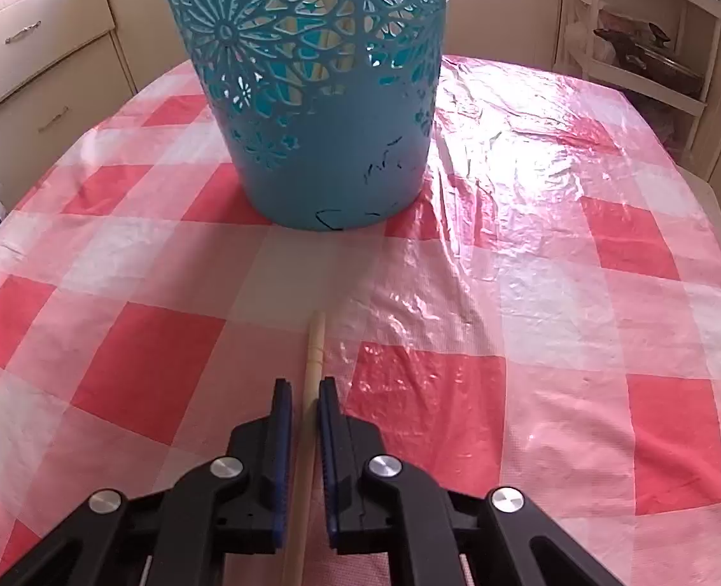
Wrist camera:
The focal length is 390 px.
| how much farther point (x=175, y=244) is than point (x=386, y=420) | 2.3 inches |
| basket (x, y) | (x=314, y=62) |
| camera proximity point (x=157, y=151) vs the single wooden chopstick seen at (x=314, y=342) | the single wooden chopstick seen at (x=314, y=342) |
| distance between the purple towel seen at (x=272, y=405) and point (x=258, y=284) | can't see any purple towel |
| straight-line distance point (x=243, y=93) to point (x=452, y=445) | 5.6 inches |
